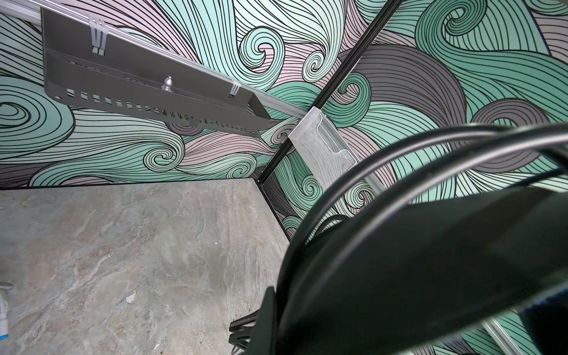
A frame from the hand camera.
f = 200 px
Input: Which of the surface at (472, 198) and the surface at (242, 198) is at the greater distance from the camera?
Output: Of the surface at (472, 198) and the surface at (242, 198), the one farther from the camera is the surface at (242, 198).
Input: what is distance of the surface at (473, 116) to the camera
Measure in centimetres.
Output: Looking through the camera, the surface at (473, 116) is about 53.4 centimetres away.
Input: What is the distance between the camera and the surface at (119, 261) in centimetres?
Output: The surface at (119, 261) lies at roughly 47.9 centimetres from the camera.
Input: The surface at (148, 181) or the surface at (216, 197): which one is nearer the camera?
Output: Looking at the surface at (148, 181) and the surface at (216, 197), what sits nearer the lens is the surface at (148, 181).
